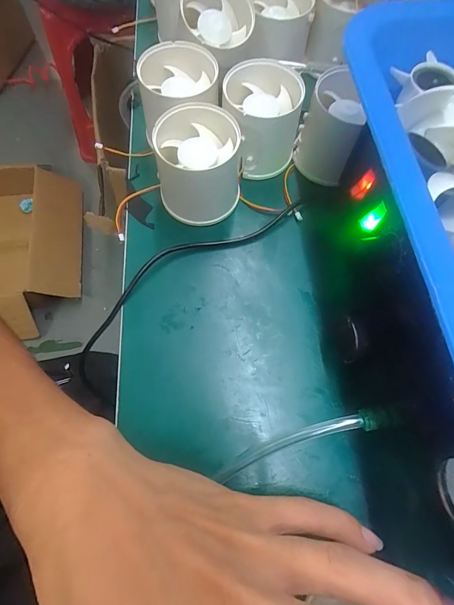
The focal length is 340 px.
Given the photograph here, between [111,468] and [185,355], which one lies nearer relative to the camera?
[111,468]

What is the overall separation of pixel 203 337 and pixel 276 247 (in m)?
0.080

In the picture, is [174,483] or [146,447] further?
[146,447]

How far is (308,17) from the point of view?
0.797 ft

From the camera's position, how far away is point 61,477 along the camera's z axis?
148 mm

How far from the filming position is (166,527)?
0.135m

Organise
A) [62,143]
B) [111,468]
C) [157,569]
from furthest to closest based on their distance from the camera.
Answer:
[62,143], [111,468], [157,569]

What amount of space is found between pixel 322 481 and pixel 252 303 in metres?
0.107

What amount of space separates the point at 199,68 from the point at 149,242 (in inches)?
4.91

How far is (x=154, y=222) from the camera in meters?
0.236

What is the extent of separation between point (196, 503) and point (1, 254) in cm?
114.8

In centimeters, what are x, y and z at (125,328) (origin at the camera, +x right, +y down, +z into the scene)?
(-6.2, 1.6, 20.9)

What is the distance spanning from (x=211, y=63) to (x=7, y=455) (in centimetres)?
25.3

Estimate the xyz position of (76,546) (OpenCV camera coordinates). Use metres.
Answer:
(-0.058, 0.094, 0.131)

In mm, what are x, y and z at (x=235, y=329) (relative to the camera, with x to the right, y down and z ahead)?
(5, 17, 210)

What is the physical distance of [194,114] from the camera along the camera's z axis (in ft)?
0.693

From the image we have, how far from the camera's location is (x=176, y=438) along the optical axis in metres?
0.185

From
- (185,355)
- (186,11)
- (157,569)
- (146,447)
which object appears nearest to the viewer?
(157,569)

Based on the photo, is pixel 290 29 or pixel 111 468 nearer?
pixel 111 468

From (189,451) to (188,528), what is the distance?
0.048 metres

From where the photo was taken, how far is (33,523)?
5.51 inches

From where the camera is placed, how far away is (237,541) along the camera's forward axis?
13.6 cm

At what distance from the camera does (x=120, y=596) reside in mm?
119
